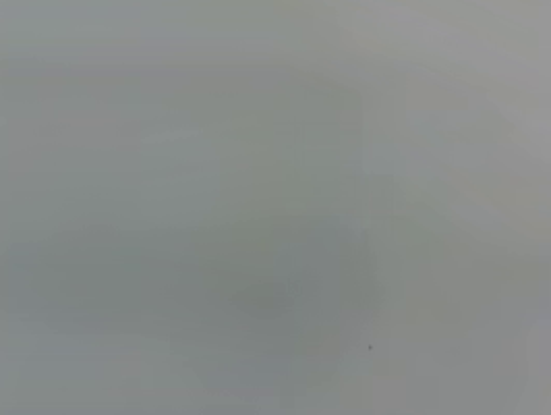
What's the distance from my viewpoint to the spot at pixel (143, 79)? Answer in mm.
Roughly 544 mm
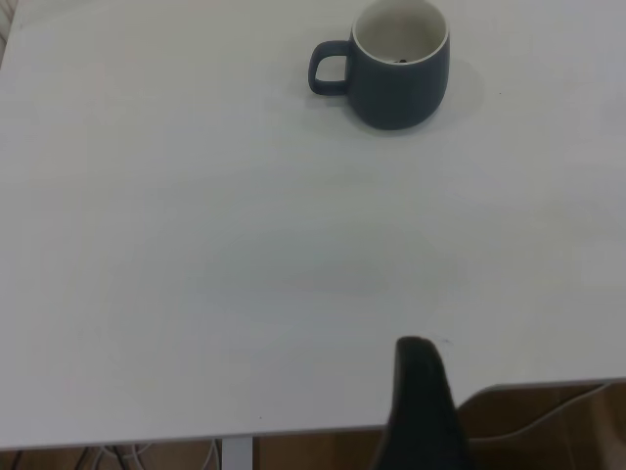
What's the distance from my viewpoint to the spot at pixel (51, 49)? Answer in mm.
Roughly 639 mm
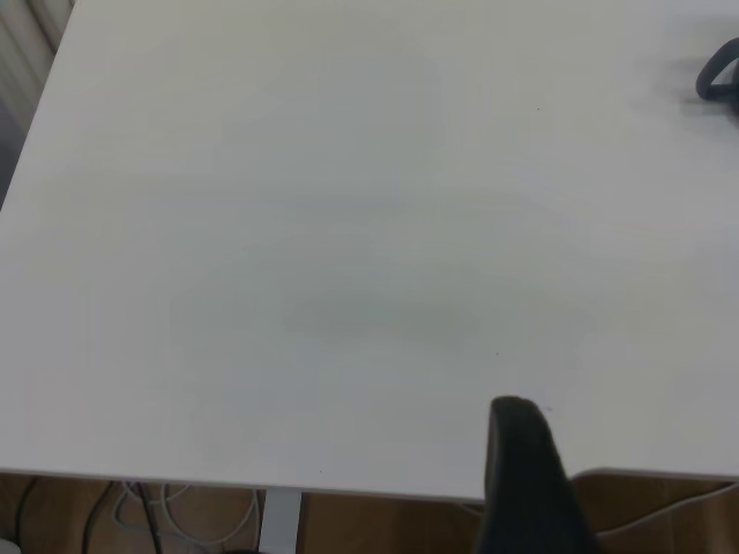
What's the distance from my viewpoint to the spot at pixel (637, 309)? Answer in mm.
Roughly 498 mm
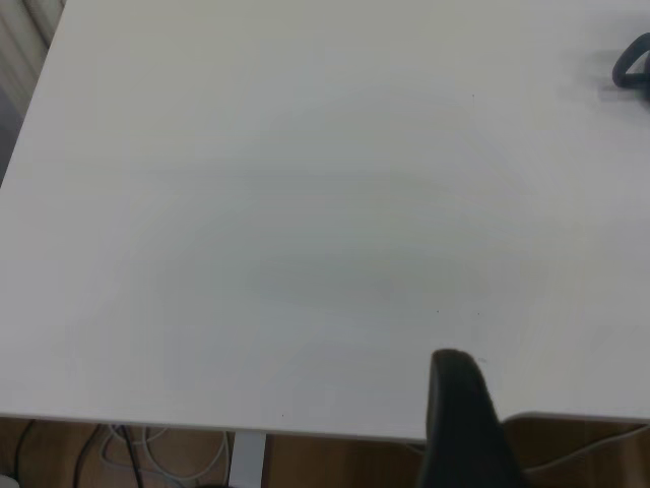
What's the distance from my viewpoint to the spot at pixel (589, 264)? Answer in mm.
Roughly 501 mm
